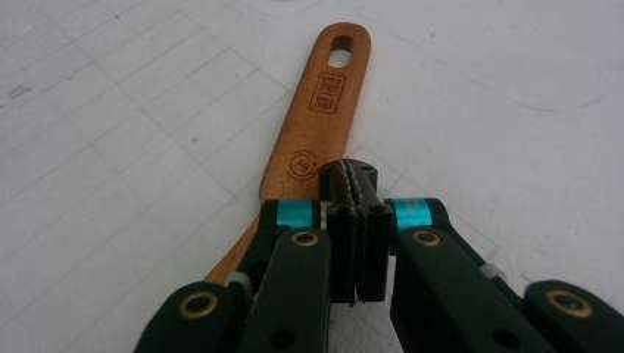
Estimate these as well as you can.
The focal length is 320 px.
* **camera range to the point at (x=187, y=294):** 0.056 m
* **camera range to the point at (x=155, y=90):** 0.136 m
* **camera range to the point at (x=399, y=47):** 0.147 m
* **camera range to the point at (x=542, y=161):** 0.120 m
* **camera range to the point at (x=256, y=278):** 0.068 m
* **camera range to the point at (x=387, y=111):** 0.131 m
